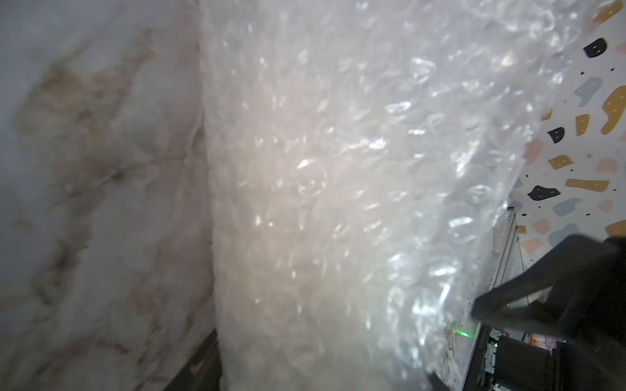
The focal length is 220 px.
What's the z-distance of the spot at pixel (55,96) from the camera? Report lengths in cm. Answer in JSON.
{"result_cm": 7.0}
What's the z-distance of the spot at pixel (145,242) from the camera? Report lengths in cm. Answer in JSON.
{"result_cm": 8.3}
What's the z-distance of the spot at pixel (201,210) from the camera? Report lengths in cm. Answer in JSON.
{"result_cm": 9.4}
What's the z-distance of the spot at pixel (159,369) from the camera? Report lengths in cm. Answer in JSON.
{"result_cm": 8.4}
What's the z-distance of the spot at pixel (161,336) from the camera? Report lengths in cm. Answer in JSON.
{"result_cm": 8.5}
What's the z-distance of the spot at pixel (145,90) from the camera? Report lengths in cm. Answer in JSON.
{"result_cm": 8.4}
